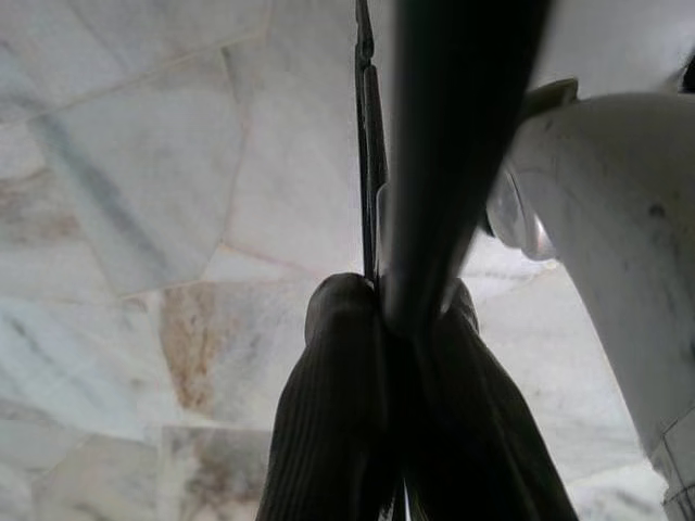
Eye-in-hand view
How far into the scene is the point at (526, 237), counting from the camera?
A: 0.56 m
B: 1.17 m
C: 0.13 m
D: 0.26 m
D
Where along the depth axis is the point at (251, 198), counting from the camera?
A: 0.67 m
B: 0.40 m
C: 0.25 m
A
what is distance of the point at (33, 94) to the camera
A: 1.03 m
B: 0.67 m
B
